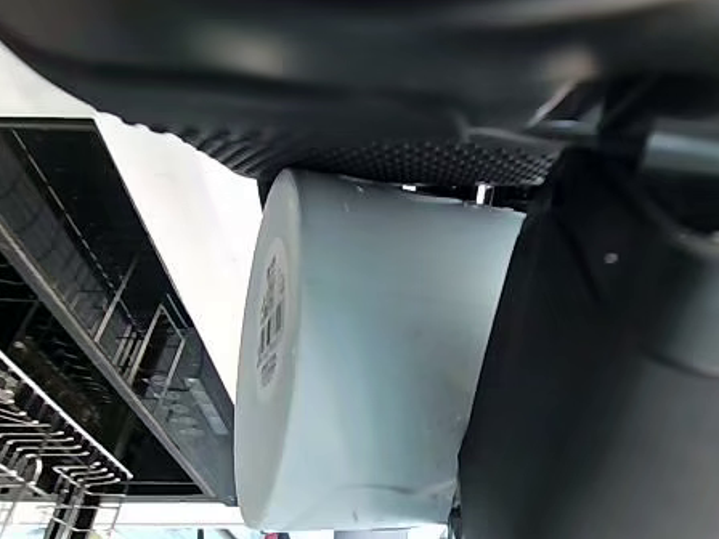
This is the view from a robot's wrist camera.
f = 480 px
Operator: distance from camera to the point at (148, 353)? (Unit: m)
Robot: 0.411 meters
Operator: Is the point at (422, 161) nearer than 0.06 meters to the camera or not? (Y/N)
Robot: N
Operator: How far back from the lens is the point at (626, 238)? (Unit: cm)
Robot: 4.5 centimeters
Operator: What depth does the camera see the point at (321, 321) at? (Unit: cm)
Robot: 7.6 centimeters
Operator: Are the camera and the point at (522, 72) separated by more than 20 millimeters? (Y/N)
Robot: Y
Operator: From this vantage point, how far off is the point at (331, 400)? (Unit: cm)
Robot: 7.5 centimeters
